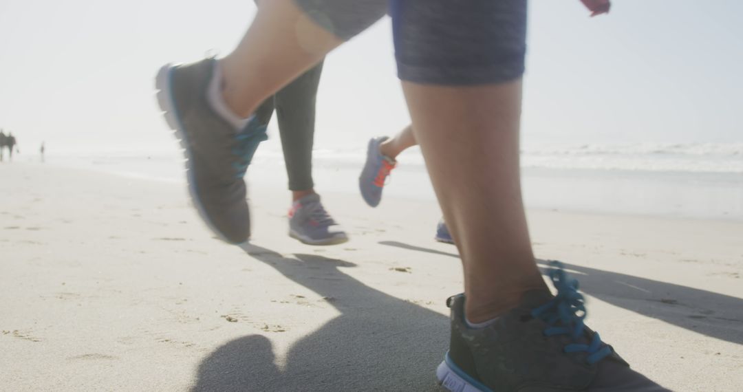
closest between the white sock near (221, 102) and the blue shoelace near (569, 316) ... The blue shoelace.
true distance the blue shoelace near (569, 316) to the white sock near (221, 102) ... 52 centimetres.
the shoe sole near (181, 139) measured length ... 25 centimetres.
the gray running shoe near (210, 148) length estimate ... 26 centimetres.
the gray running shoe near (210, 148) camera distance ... 106 centimetres.
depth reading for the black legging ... 183 centimetres.
